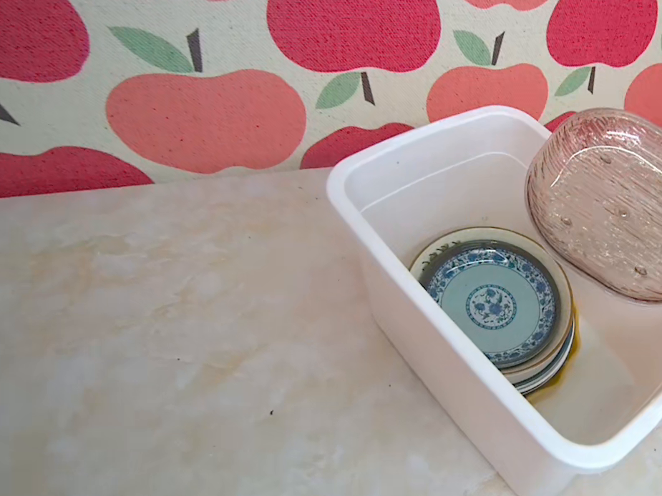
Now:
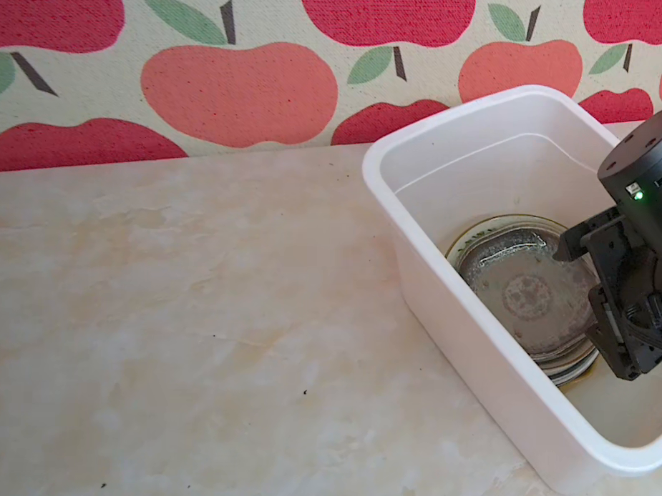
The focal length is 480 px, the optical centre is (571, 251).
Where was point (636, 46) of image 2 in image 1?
[599, 69]
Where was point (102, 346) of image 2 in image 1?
[61, 373]
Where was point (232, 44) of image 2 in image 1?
[199, 72]
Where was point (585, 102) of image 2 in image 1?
[551, 123]
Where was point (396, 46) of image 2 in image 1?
[363, 72]
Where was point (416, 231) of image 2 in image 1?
[380, 246]
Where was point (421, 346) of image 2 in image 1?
[390, 363]
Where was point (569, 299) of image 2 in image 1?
[532, 308]
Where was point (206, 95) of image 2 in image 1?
[172, 122]
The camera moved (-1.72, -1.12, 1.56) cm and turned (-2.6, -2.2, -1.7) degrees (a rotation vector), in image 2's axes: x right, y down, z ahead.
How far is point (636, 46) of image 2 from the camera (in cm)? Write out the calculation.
In image 1: (599, 69)
Lens distortion: small, but non-square pixels can throw off triangulation
Estimated depth ≈ 73.8 cm
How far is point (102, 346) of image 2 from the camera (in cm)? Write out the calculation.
In image 1: (61, 373)
Lens distortion: small, but non-square pixels can throw off triangulation
Estimated depth ≈ 43.1 cm
